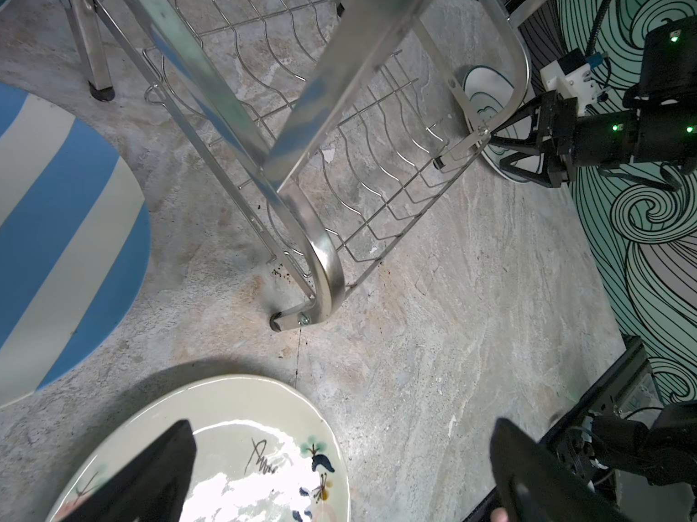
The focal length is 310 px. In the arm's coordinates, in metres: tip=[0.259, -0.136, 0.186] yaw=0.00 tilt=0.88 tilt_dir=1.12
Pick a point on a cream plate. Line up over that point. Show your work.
Cream plate: at (268, 466)
Spot straight below the gripper: (239, 389)
Error right in the picture ≈ 0.030 m
Error up in the picture ≈ -0.056 m
Picture right, in the arm's axes = (cos(yaw), sin(yaw)) = (cos(0.00), sin(0.00)) = (1.000, 0.000)
Picture up, in the arm's axes = (-sin(yaw), cos(yaw)) = (0.000, 1.000)
Move = error right · picture right + error up · picture up = 0.030 · (1.000, 0.000) + (-0.056) · (0.000, 1.000) = (0.030, -0.056) m
New position = tip + move = (0.259, -0.136) + (0.030, -0.056) = (0.289, -0.192) m
Distance to move = √(0.030² + (-0.056)²) = 0.064 m
Lined up to begin with (within 0.02 m)? 0.064 ≥ 0.02, so no
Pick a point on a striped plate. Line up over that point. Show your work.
Striped plate: at (30, 228)
Spot straight below the gripper: (239, 389)
Error right in the picture ≈ -0.142 m
Error up in the picture ≈ 0.100 m
Picture right, in the arm's axes = (cos(yaw), sin(yaw)) = (cos(0.00), sin(0.00)) = (1.000, 0.000)
Picture up, in the arm's axes = (-sin(yaw), cos(yaw)) = (0.000, 1.000)
Move = error right · picture right + error up · picture up = -0.142 · (1.000, 0.000) + 0.100 · (0.000, 1.000) = (-0.142, 0.100) m
New position = tip + move = (0.259, -0.136) + (-0.142, 0.100) = (0.117, -0.036) m
Distance to move = √((-0.142)² + 0.100²) = 0.174 m
Lined up to begin with (within 0.02 m)? 0.174 ≥ 0.02, so no
